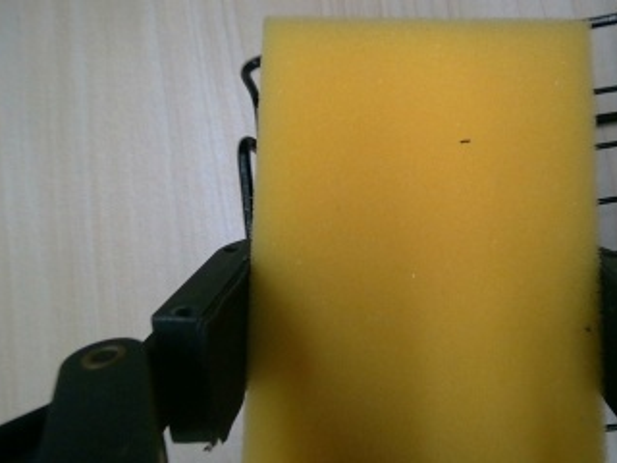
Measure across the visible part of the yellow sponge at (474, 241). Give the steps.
True span ≈ 6.7 cm
Edge pixels: (253, 241), (594, 241)
Span in pixels = 594 - 253 = 341 px
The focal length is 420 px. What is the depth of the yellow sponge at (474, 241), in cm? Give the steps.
Depth = focal length · true span / span in pixels = 420 · 6.7 / 341 = 8.3 cm
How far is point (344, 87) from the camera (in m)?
0.084
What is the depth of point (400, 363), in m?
0.079
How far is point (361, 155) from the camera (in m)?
0.082
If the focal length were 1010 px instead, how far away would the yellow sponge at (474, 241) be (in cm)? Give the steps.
Depth = focal length · true span / span in pixels = 1010 · 6.7 / 341 = 19.8 cm
